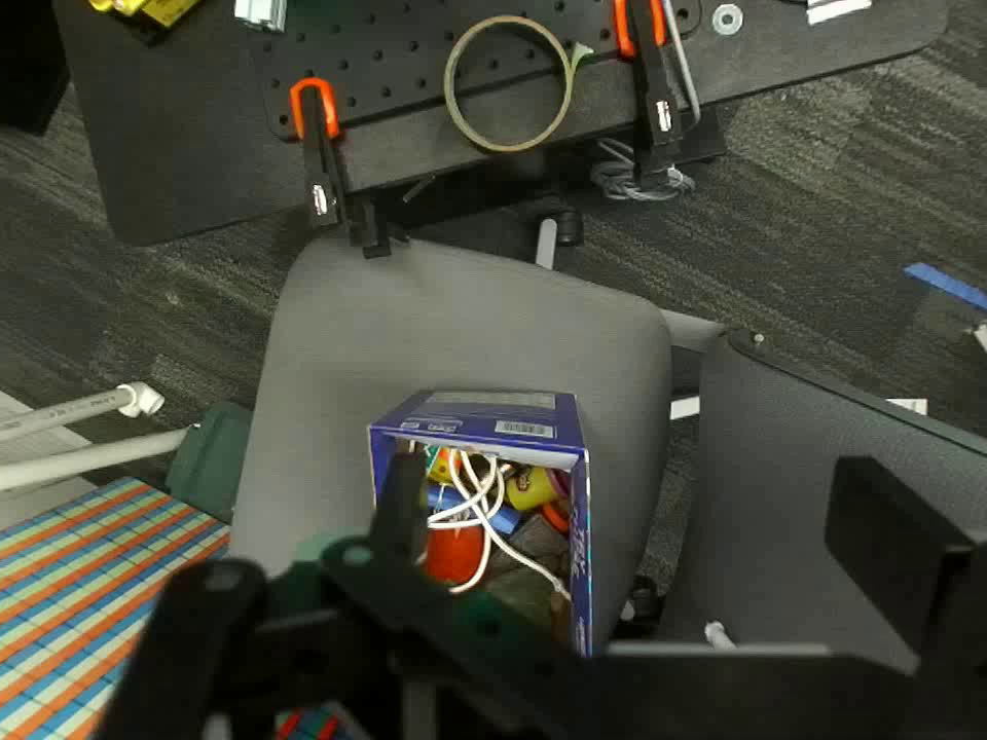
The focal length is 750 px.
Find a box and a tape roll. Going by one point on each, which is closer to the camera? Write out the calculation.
Box: at (519, 424), depth ≈ 62.5 cm
Tape roll: at (450, 68), depth ≈ 50.4 cm
Comparison: 50.4 < 62.5
Answer: tape roll
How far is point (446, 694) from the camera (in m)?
0.093
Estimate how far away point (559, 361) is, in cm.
76.6
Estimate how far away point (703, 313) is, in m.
1.273
